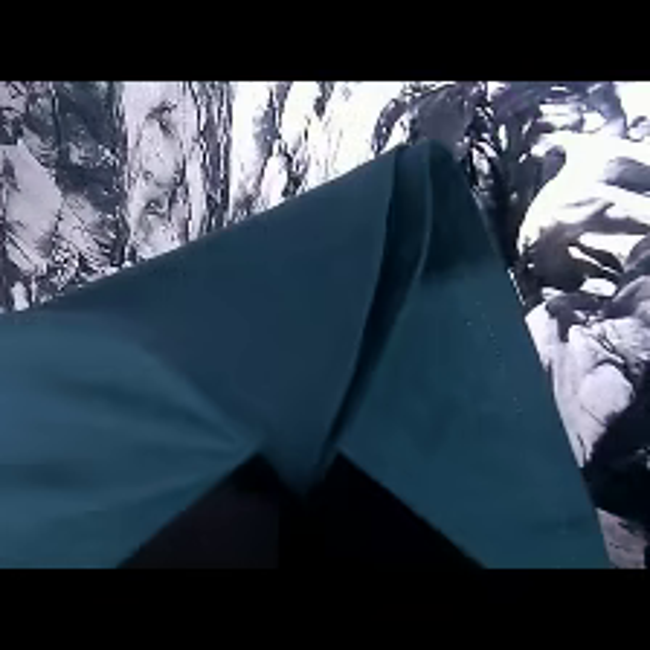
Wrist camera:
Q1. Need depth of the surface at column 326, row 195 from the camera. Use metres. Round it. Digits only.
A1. 0.27

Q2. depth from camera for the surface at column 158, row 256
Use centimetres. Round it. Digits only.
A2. 29

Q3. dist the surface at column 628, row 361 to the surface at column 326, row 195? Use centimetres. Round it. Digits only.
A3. 13

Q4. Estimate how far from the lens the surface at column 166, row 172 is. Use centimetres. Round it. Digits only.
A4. 30

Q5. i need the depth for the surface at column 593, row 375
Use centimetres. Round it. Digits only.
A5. 25

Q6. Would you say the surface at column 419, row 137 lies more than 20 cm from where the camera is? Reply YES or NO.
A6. YES

